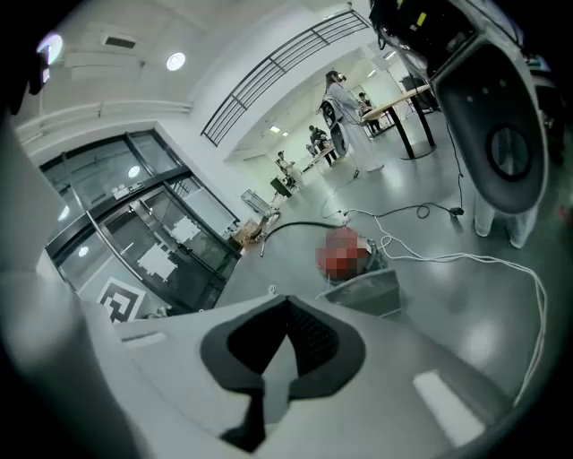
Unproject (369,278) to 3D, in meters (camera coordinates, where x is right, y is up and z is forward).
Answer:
(0.291, -0.177, 0.426)

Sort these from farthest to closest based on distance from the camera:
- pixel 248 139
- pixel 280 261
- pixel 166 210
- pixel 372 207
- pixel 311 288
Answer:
pixel 248 139
pixel 166 210
pixel 280 261
pixel 372 207
pixel 311 288

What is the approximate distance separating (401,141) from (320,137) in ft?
9.89

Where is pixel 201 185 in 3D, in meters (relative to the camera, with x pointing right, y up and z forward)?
(-2.323, 1.178, 3.204)

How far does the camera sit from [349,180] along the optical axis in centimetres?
212.3

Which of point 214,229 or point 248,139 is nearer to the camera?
point 214,229

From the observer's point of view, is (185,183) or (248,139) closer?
(185,183)

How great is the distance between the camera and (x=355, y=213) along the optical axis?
1.39 meters

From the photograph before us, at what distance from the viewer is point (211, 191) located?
3289 mm

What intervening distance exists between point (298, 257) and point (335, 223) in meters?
0.58

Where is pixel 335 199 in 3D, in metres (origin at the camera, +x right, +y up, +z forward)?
(0.728, 0.451, 1.995)

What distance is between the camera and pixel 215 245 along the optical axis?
9.053 ft

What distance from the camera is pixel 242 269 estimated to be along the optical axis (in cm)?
246.9

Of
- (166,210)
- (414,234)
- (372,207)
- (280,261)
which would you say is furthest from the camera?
(166,210)

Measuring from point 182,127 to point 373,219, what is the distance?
529.3 cm

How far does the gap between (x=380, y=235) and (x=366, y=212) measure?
36.3 centimetres

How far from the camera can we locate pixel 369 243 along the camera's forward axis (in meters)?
0.59

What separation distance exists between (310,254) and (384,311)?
3.156 feet

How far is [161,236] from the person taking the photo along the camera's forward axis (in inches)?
74.67

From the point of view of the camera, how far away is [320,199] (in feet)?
7.92

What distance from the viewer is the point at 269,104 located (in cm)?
295.1

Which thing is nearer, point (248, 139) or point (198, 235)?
point (198, 235)

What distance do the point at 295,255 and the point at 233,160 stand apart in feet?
14.35
